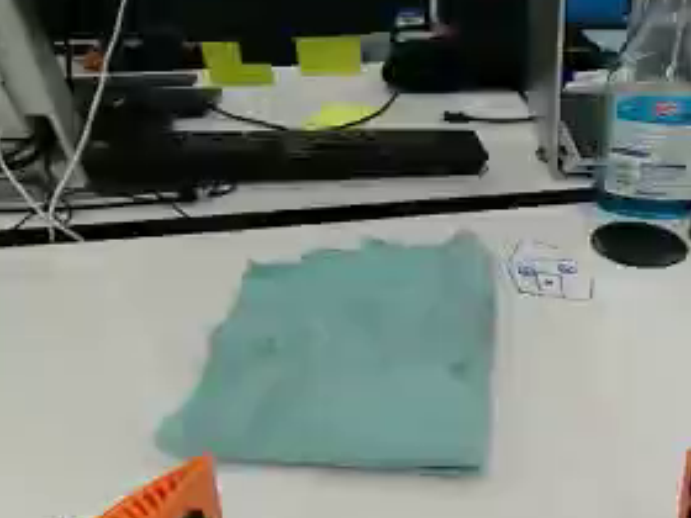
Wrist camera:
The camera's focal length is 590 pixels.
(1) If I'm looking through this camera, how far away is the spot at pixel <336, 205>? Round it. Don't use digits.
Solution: Sixty-six centimetres.
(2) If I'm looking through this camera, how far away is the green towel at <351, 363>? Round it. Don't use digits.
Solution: Forty-one centimetres.
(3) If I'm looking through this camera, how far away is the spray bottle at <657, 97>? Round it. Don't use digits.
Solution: Fifty-three centimetres.
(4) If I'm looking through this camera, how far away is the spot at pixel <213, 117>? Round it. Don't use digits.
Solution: Ninety-three centimetres.
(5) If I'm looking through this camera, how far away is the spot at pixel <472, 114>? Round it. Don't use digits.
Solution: Eighty-nine centimetres.
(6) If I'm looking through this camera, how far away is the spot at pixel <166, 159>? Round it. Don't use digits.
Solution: Seventy-one centimetres.
